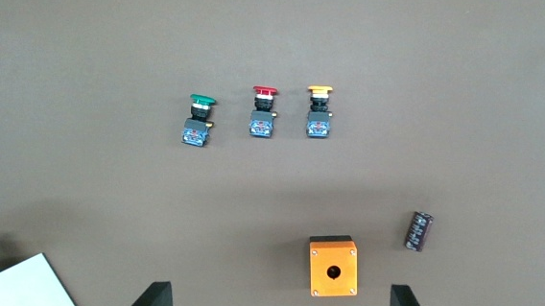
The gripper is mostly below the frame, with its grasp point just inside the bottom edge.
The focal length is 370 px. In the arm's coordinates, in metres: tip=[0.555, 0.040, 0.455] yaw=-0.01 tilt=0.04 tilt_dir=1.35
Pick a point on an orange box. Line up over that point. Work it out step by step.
Orange box: pixel (333, 265)
Where the gripper would land: (298, 173)
Error right in the picture ≈ 0.052 m
Error up in the picture ≈ -0.137 m
Picture right, in the arm's axes = (cos(yaw), sin(yaw)) = (cos(-0.01), sin(-0.01)) = (1.000, -0.010)
Picture up, in the arm's axes = (-sin(yaw), cos(yaw)) = (0.010, 1.000)
Move = error right × picture right + error up × picture up = 0.052 × (1.000, -0.010) + (-0.137) × (0.010, 1.000) = (0.051, -0.138) m
Goal = tip + move = (0.555, 0.040) + (0.051, -0.138) = (0.606, -0.098) m
Length of the move = √(0.051² + (-0.138)²) = 0.147 m
Already lined up (within 0.02 m)? 0.147 ≥ 0.02, so no
